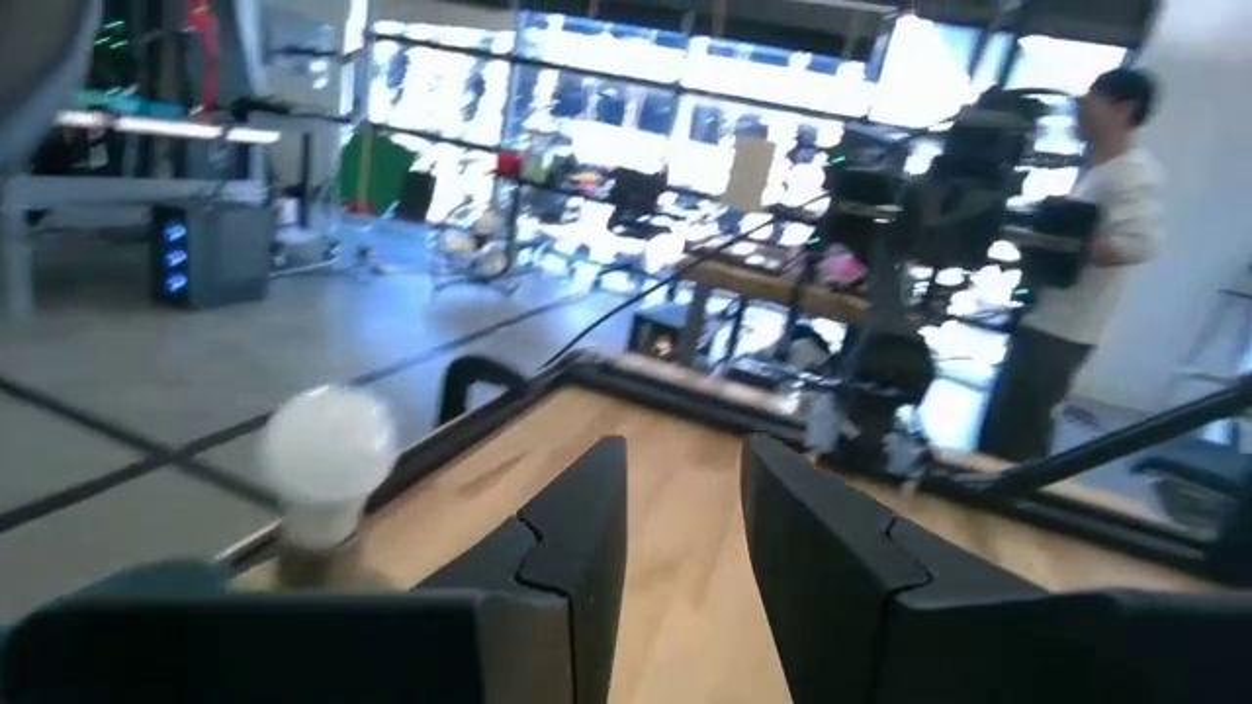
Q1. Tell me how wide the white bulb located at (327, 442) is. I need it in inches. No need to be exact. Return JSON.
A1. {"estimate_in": 2}

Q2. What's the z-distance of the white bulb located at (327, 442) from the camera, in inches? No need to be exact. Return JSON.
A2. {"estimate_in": 11}

